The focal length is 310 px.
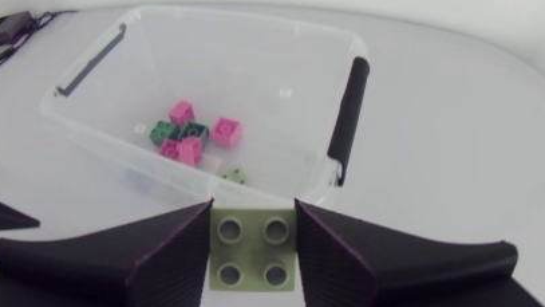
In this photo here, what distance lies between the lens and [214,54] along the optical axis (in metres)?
0.333

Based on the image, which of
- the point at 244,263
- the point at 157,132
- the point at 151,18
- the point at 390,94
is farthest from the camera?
the point at 390,94

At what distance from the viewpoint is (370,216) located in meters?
0.349

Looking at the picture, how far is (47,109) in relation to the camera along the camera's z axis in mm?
237

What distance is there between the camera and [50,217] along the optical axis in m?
0.353

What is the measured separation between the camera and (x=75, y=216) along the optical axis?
35.6 cm

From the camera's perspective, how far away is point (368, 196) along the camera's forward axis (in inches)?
14.33

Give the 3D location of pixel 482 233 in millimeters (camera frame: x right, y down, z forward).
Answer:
(276, 111, 321)

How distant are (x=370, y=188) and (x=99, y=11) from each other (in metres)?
0.802

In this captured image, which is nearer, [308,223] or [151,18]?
[308,223]

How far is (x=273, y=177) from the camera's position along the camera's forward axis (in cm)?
38.5

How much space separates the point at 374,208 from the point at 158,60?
332 millimetres

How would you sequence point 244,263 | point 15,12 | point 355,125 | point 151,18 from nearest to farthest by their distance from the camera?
point 244,263 → point 355,125 → point 151,18 → point 15,12

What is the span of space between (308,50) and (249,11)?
385mm

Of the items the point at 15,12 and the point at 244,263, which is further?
the point at 15,12

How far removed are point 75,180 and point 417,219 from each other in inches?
18.73

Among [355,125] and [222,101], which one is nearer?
[355,125]

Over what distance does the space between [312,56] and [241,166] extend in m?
0.172

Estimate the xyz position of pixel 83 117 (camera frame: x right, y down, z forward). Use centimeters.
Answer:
(-20.7, -3.7, 28.8)

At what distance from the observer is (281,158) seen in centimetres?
40.0

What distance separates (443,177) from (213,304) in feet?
1.087

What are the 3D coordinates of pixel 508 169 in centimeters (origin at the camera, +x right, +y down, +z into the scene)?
(36.5, 3.3, 36.8)

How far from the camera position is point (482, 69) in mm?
493
